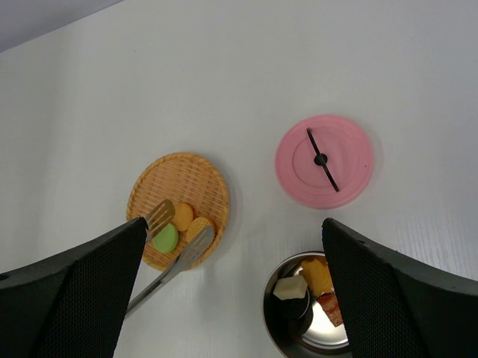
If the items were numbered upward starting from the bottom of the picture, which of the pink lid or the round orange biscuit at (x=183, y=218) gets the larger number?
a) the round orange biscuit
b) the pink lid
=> b)
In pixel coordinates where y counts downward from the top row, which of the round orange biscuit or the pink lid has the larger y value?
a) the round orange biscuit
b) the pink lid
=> a)
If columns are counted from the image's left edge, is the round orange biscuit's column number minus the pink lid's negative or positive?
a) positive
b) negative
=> b)
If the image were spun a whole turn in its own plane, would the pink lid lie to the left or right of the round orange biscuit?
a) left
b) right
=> b)
